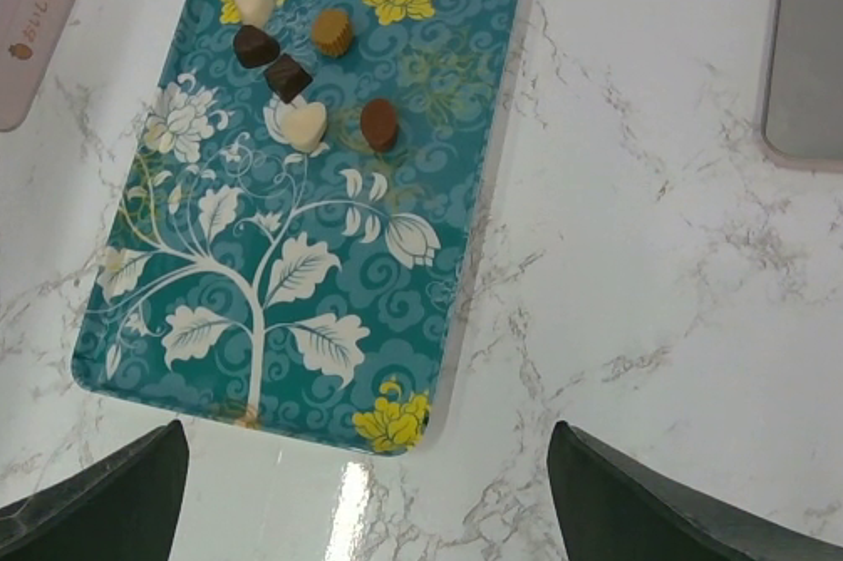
Prompt: What's the remaining forward stroke to the teal floral tray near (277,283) (cm)?
Response: 24.2

Prompt: Along the tool's pointing axis, how far past the tip is the chocolate near (253,47) (cm)?
Response: 40.4

Prompt: Lateral shift needed to align the end effector with the chocolate near (253,47) (cm)? Use signs: + is right.
Response: -8.3

